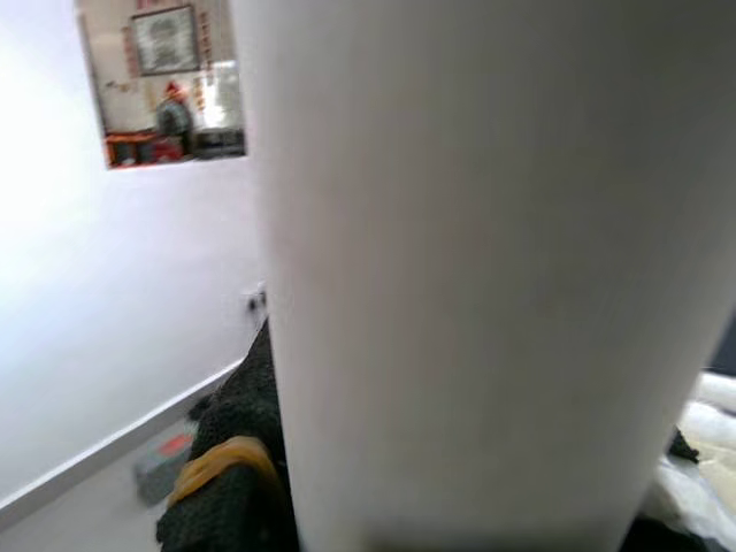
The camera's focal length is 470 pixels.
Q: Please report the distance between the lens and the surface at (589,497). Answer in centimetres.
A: 6.2 centimetres
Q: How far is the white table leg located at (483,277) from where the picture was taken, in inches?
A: 1.9 inches
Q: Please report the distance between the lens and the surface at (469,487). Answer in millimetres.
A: 60 millimetres
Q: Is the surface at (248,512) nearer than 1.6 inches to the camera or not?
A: no
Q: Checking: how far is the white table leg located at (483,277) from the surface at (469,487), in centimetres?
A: 2.9 centimetres
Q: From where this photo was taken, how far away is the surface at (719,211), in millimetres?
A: 47 millimetres
